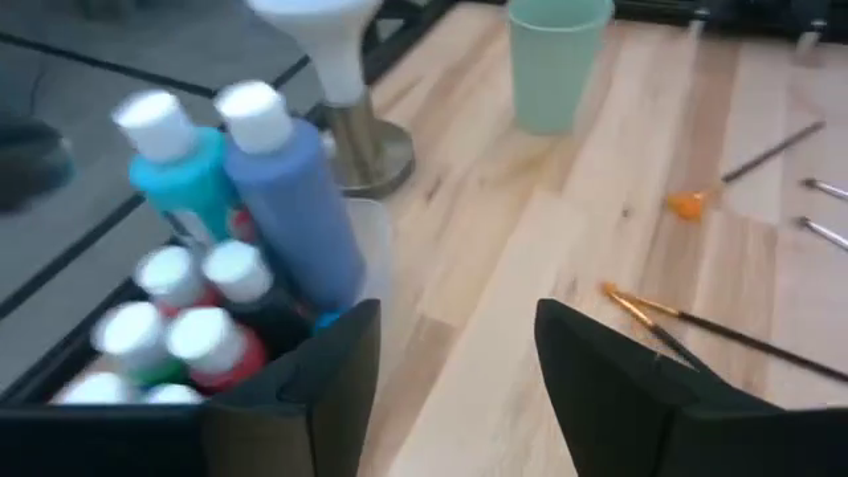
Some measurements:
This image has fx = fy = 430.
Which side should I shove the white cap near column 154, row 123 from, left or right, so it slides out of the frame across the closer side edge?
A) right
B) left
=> A
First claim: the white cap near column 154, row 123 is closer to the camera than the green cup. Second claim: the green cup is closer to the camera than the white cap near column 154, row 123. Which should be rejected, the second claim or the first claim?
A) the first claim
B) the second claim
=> B
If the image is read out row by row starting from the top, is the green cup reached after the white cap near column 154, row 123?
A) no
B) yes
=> A
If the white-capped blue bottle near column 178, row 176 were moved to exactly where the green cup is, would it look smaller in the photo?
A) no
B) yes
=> B
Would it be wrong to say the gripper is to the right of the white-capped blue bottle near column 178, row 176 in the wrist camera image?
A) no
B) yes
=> A
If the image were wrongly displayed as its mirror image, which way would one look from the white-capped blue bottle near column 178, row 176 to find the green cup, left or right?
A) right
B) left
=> B
